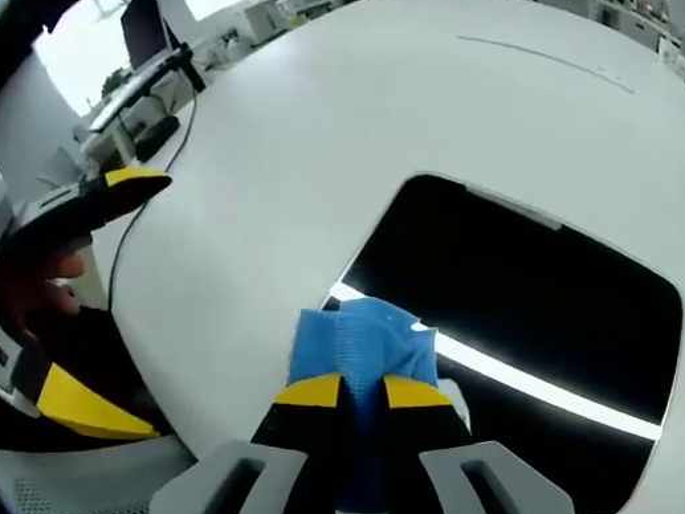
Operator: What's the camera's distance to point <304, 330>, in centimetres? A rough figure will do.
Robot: Close to 14 cm.
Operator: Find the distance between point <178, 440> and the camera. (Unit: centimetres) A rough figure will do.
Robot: Its depth is about 14 cm.
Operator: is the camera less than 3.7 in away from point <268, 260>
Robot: no
